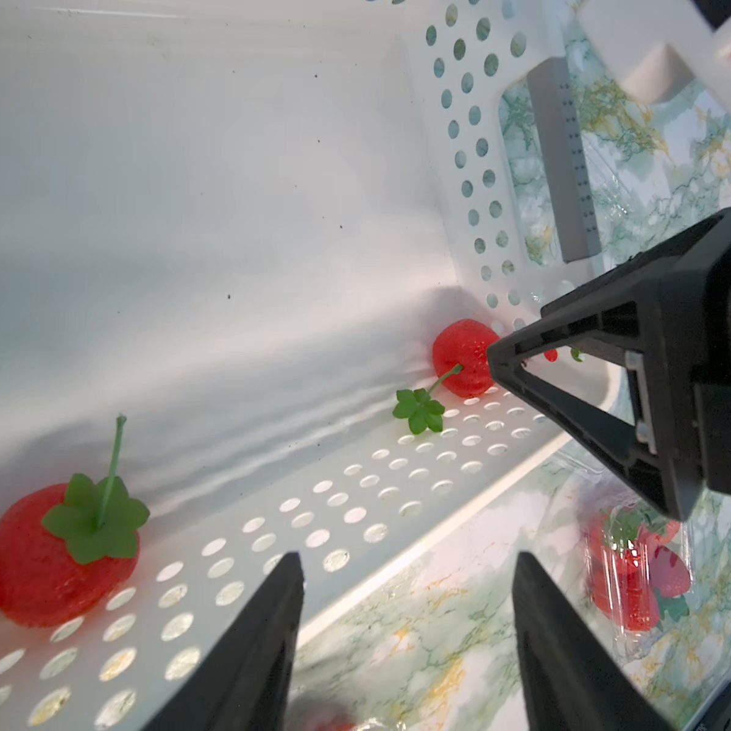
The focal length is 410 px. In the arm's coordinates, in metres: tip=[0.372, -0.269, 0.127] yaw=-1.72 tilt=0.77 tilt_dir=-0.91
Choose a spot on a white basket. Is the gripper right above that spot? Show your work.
White basket: pixel (366, 493)
Spot straight below the gripper: (264, 477)
Error right in the picture ≈ 0.030 m
Error up in the picture ≈ -0.002 m
Picture right, in the arm's axes = (cos(yaw), sin(yaw)) = (cos(-1.72), sin(-1.72)) = (-0.149, -0.989)
Picture up, in the arm's axes = (-sin(yaw), cos(yaw)) = (0.989, -0.149)
Move = error right × picture right + error up × picture up = 0.030 × (-0.149, -0.989) + (-0.002) × (0.989, -0.149) = (-0.006, -0.029) m
Goal = tip + move = (0.372, -0.269) + (-0.006, -0.029) = (0.366, -0.298) m
Distance to move = √((-0.006)² + (-0.029)²) = 0.030 m
Lined up (within 0.02 m)? 0.030 ≥ 0.02, so no
